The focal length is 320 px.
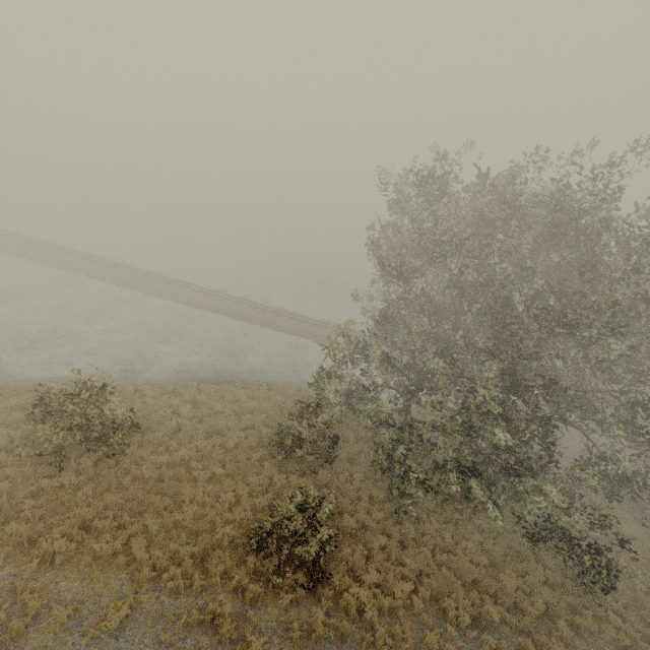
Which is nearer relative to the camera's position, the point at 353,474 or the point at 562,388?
the point at 562,388

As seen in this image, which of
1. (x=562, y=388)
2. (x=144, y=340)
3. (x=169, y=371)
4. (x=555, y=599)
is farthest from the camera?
(x=144, y=340)

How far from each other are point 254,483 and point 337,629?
5.45 metres

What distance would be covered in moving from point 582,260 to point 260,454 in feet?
47.9

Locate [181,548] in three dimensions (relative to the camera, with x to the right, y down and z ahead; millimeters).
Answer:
(-4394, 6848, 9938)

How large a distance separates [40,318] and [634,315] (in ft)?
99.4

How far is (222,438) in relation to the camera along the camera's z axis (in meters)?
15.4

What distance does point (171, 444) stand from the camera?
13938 mm

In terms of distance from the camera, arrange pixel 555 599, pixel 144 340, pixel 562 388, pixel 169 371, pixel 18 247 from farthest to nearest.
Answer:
pixel 18 247 > pixel 144 340 > pixel 169 371 > pixel 555 599 > pixel 562 388

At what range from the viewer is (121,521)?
10.3 metres

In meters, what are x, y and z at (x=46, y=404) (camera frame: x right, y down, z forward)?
(-8.97, 2.56, 10.45)

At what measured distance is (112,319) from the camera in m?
24.0

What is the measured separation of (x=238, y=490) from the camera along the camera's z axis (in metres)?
12.6

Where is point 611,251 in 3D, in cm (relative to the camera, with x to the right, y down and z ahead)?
(839, -215, 950)

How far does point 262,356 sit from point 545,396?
19.3 meters

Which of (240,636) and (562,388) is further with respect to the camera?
(562,388)

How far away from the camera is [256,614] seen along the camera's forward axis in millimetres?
9156

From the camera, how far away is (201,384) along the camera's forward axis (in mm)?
18438

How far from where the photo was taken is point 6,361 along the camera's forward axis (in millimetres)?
16188

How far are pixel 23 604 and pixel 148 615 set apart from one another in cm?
286

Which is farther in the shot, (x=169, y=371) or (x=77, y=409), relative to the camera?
(x=169, y=371)
